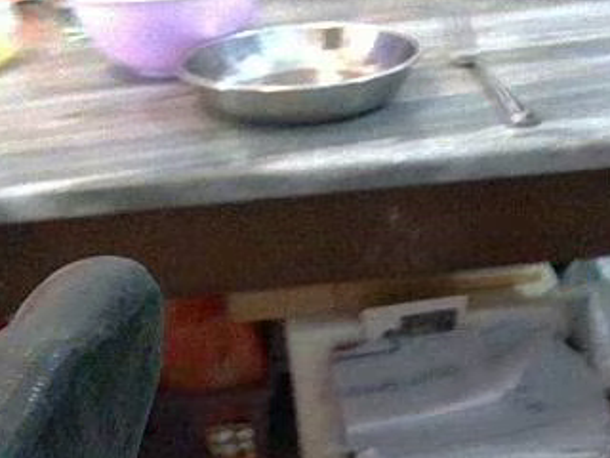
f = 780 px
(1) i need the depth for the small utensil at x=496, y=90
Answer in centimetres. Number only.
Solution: 48.5
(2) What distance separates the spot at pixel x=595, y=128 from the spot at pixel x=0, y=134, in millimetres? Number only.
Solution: 348
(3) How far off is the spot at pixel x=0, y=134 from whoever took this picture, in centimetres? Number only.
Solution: 48.5
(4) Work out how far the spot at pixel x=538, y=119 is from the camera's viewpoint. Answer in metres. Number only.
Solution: 0.437
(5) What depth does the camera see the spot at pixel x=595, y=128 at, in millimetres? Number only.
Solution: 417
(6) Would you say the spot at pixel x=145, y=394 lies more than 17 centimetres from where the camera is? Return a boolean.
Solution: false
